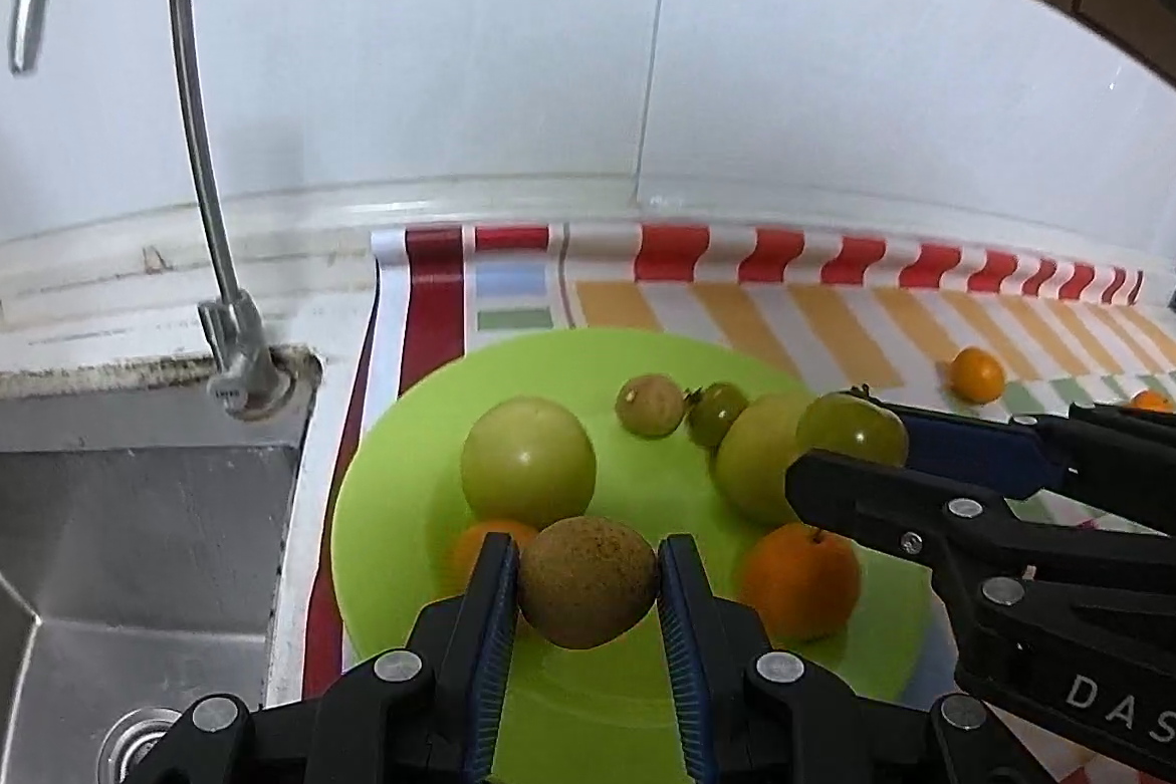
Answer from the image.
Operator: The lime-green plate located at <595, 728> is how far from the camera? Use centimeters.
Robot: 15.8 cm or so.
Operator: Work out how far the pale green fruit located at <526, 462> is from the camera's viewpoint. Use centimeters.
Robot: 19.8 cm or so.
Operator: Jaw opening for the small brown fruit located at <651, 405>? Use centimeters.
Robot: Somewhere near 2.9 cm.
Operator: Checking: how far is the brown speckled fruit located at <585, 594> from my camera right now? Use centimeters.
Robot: Close to 10.5 cm.
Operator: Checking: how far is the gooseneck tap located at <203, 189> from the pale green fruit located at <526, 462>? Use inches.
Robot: 7.1 in
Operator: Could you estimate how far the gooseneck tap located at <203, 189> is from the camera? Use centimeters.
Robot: About 21.5 cm from the camera.
